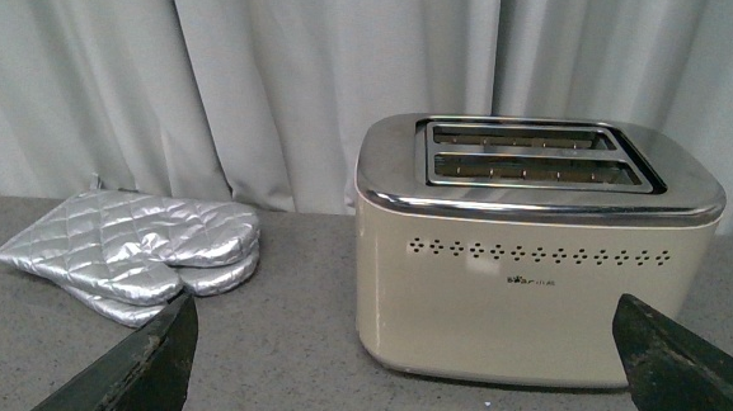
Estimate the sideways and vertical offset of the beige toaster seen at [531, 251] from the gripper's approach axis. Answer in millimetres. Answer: The gripper should go 107 millimetres right and 128 millimetres down.
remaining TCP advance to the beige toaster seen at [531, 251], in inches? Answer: 7.5 inches.
